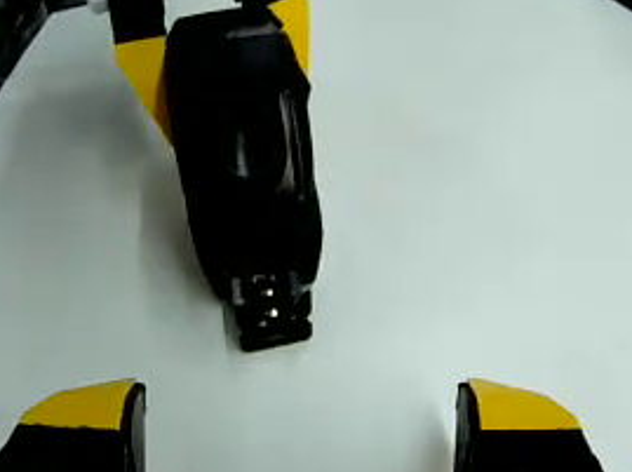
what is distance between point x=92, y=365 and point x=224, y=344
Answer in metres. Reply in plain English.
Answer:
The distance from point x=92, y=365 to point x=224, y=344 is 0.05 metres.
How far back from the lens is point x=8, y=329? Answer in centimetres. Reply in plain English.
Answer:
From the viewpoint of this photo, point x=8, y=329 is 17 centimetres away.
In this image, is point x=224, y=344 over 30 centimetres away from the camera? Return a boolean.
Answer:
false
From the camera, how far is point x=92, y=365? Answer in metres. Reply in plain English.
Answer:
From the viewpoint of this photo, point x=92, y=365 is 0.16 metres away.
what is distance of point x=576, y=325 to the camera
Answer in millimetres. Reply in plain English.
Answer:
The camera is separated from point x=576, y=325 by 164 millimetres.
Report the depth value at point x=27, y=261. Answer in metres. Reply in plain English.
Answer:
The depth of point x=27, y=261 is 0.19 metres.
